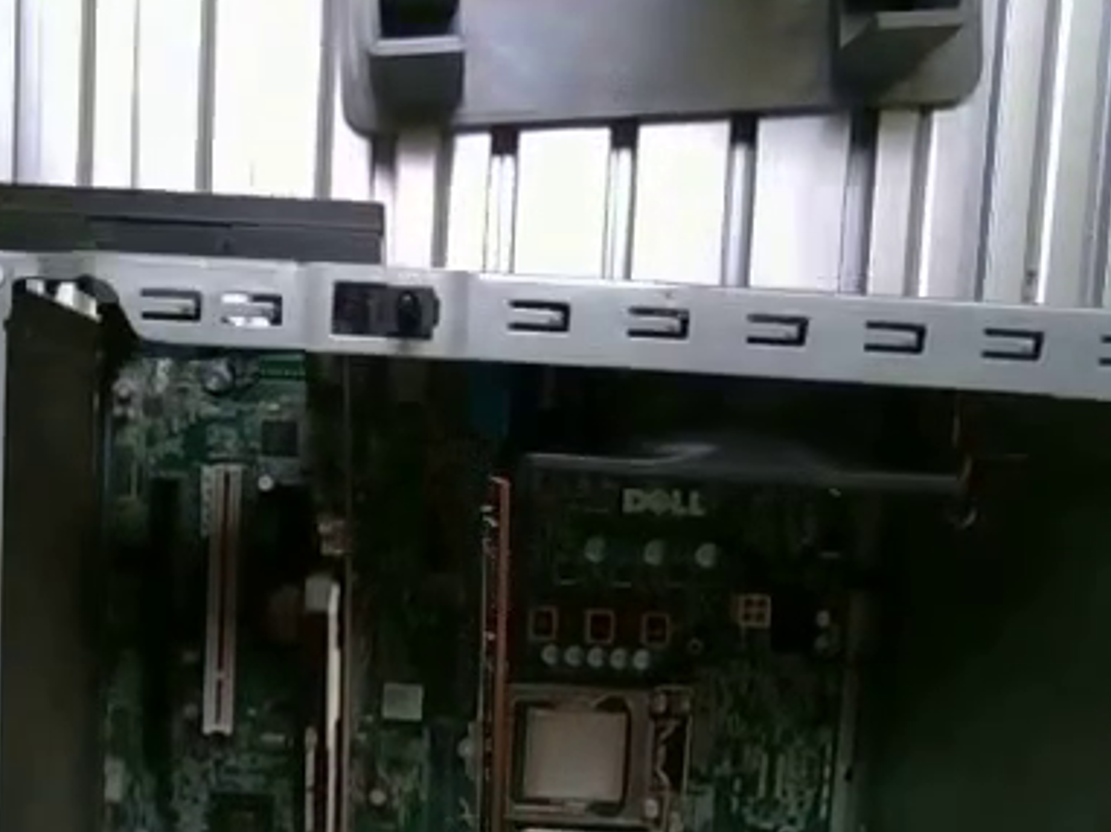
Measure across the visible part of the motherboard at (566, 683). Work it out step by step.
Physical span ~ 24.6 cm
Opposite edges: (107, 666), (848, 694)
Apparent span = sqrt((848 - 107)**2 + (694 - 666)**2) = 742 px
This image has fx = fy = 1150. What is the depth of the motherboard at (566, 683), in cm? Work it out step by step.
Distance from the camera = focal length * physical span / apparent span = 1150 * 24.6 / 742 = 38.1 cm
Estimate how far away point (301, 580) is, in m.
0.372
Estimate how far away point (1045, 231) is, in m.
0.376
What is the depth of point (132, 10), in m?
0.375
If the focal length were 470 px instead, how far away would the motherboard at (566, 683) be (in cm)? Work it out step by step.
Distance from the camera = focal length * physical span / apparent span = 470 * 24.6 / 742 = 15.6 cm
